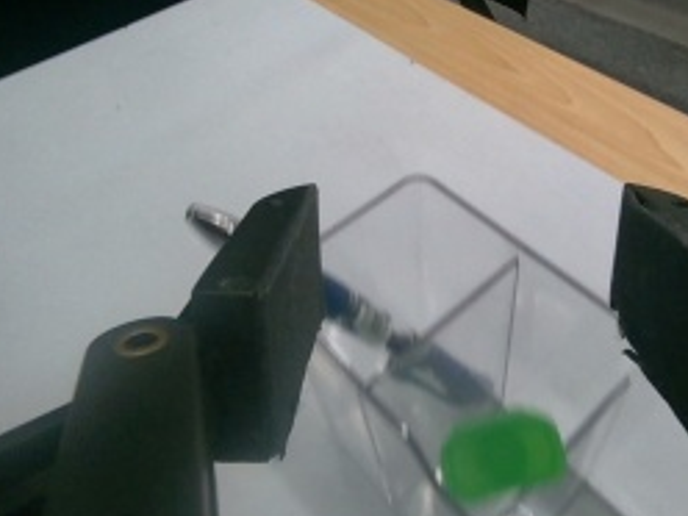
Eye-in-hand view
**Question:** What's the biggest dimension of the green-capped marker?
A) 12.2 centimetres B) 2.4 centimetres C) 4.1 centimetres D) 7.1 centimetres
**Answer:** B

